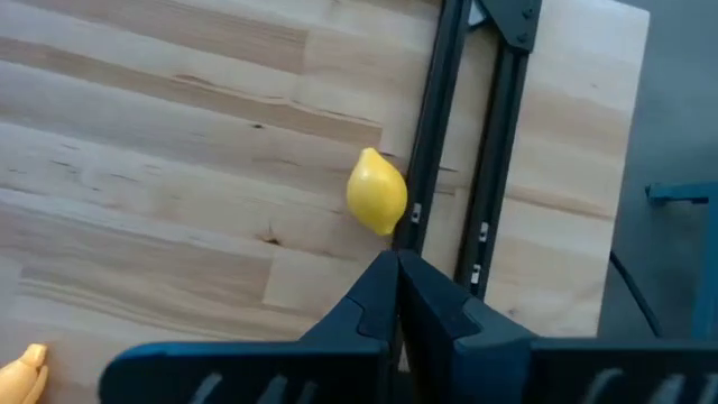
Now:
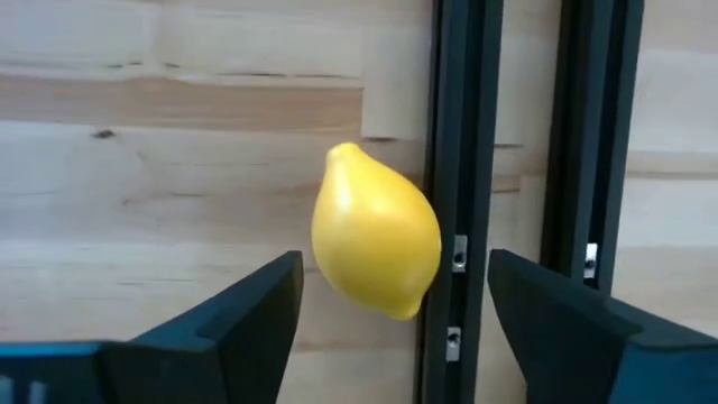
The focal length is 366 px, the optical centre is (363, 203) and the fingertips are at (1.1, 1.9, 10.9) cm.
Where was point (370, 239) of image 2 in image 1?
[374, 189]
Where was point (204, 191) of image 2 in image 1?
[299, 162]
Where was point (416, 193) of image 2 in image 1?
[399, 176]
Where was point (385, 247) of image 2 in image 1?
[380, 194]
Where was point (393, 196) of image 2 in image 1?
[388, 174]
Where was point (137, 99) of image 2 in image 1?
[275, 113]
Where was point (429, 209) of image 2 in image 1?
[403, 185]
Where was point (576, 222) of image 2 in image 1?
[477, 210]
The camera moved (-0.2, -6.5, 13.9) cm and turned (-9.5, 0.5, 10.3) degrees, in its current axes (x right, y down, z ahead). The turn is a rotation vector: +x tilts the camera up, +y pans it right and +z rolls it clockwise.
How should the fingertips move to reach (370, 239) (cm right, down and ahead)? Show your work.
In image 1: (374, 189)
Lens distortion: small
Without the rotation = (374, 189) rotated by (9.5, -0.5, -10.3) degrees = (363, 126)
Parallax in y = 126 - 239 = -113 px
Pixels from centre = 126 - 203 = -77 px
Depth = (focal length * move down - pixels from centre * move ahead) / parallax = (366 * (-6.5) - (-77) * 13.9) / (-113) = (-2379 - (-1070.3)) / (-113) = -1308.7 / (-113) = 11.6 cm
Right of the camera = (x - centre x) * depth / focal length = (370 - 363) * 11.6 / 366 = 0.2 cm
Down from the camera = (y - centre y) * depth / focal length = (239 - 203) * 11.6 / 366 = 1.1 cm
From the fingertips = (right, down, depth) - fingertips = (0.2, 1.1, 11.6) - (1.1, 1.9, 10.9) = (-0.9, -0.8, 0.7) cm
Between the fingers? maybe
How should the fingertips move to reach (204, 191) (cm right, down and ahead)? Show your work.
In image 1: (299, 162)
Lens distortion: small
Without the rotation = (299, 162) rotated by (9.5, -0.5, -10.3) degrees = (282, 112)
Parallax in y = 112 - 191 = -79 px
Pixels from centre = 112 - 203 = -91 px
Depth = (focal length * move down - pixels from centre * move ahead) / parallax = (366 * (-6.5) - (-91) * 13.9) / (-79) = (-2379 - (-1264.9)) / (-79) = -1114.1 / (-79) = 14.1 cm
Right of the camera = (x - centre x) * depth / focal length = (204 - 363) * 14.1 / 366 = -6.1 cm
Down from the camera = (y - centre y) * depth / focal length = (191 - 203) * 14.1 / 366 = -0.5 cm
From the fingertips = (right, down, depth) - fingertips = (-6.1, -0.5, 14.1) - (1.1, 1.9, 10.9) = (-7.2, -2.4, 3.2) cm
Between the fingers? no
